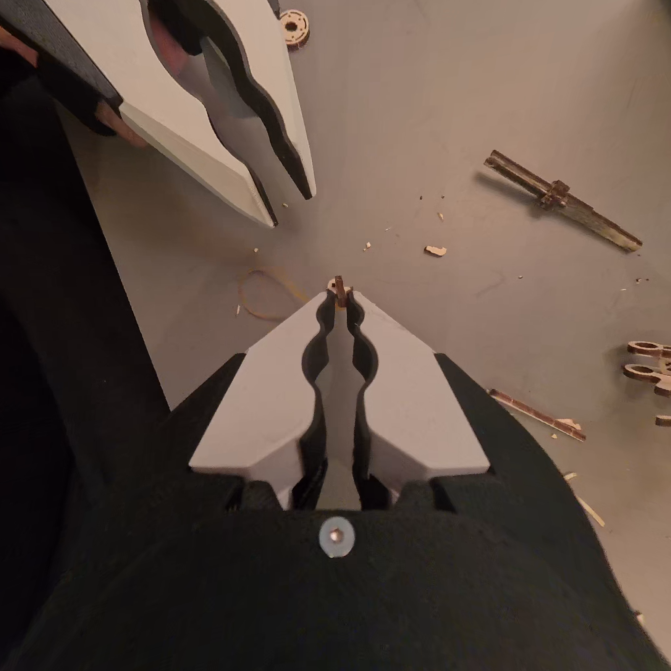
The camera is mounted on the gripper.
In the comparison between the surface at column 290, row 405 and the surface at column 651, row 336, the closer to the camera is the surface at column 290, row 405.
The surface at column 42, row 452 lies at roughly 177 mm from the camera.
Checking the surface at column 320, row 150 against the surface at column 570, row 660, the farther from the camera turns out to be the surface at column 320, row 150.
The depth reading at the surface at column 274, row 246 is 179 mm.
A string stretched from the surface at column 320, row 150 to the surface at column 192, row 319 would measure 125 mm.
